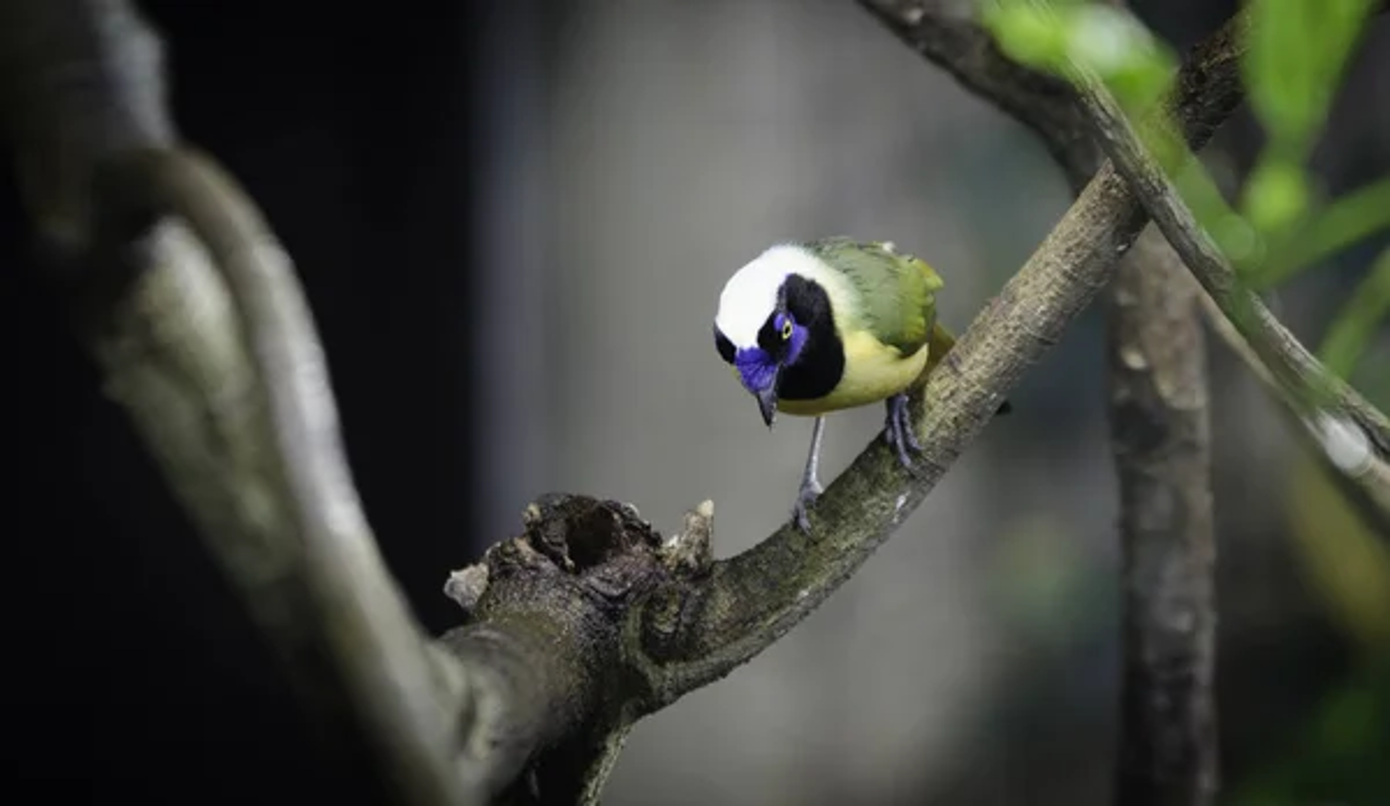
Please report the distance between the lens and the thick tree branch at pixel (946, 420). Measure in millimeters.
838mm
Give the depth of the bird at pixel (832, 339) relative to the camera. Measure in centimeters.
90.3cm
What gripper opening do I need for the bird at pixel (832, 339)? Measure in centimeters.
8.9cm
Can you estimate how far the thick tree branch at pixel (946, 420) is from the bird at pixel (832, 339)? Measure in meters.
0.082m
